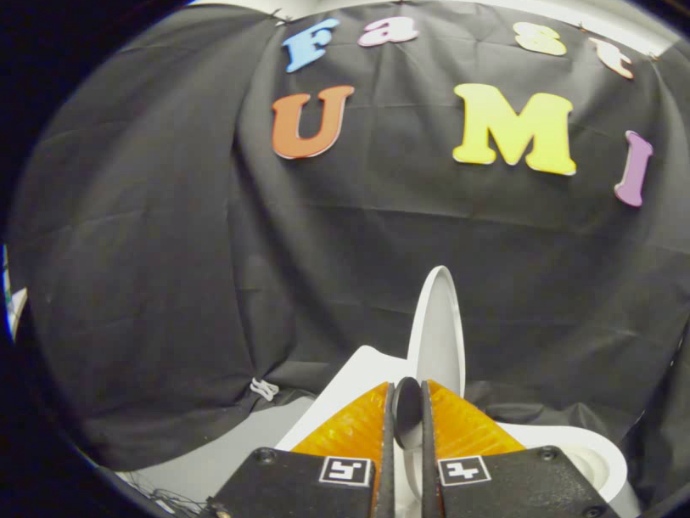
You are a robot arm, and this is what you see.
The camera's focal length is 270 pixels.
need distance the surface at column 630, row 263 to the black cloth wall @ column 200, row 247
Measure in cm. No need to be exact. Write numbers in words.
One hundred fifty-five centimetres

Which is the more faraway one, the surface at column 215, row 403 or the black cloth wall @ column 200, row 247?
The surface at column 215, row 403

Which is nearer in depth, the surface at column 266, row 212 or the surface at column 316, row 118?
The surface at column 316, row 118

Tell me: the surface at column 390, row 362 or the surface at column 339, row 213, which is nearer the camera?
The surface at column 390, row 362

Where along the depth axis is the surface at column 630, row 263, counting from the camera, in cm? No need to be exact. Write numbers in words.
Fifty-four centimetres

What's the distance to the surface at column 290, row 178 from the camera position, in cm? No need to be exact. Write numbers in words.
Ninety-seven centimetres

